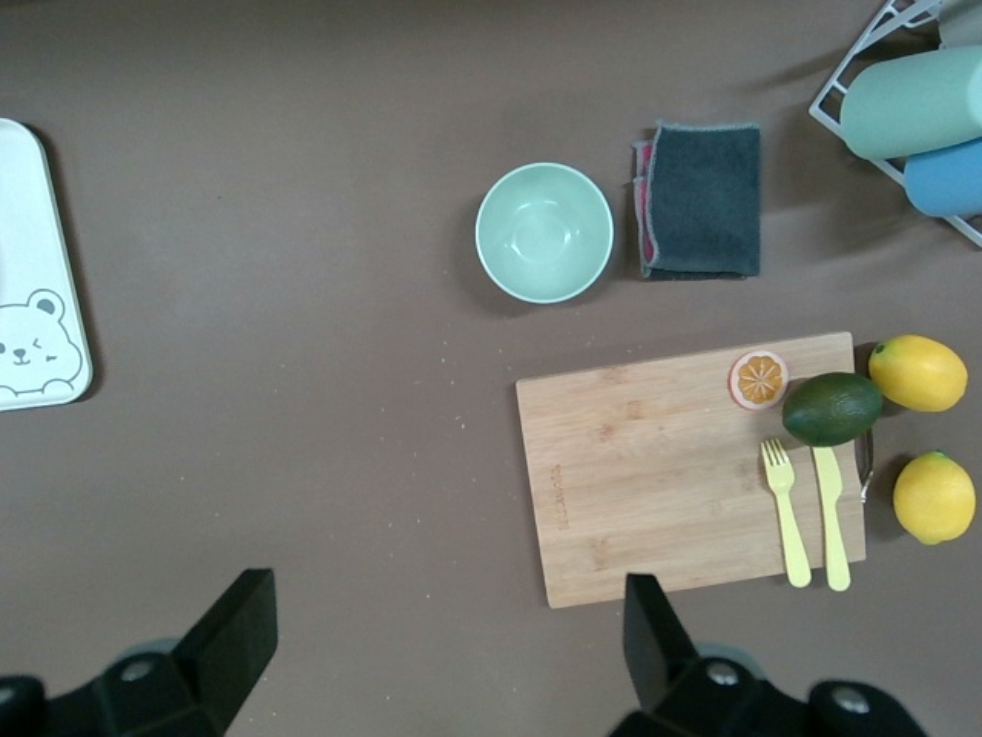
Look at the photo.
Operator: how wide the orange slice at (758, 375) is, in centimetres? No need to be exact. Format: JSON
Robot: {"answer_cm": 6}
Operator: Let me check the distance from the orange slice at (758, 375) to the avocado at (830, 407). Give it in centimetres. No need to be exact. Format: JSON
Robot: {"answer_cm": 7}
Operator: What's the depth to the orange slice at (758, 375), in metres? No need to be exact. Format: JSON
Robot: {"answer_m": 0.57}
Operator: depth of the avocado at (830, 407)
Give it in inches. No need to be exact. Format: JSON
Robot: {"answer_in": 21}
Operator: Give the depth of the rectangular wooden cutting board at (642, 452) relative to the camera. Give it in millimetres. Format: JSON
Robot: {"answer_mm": 585}
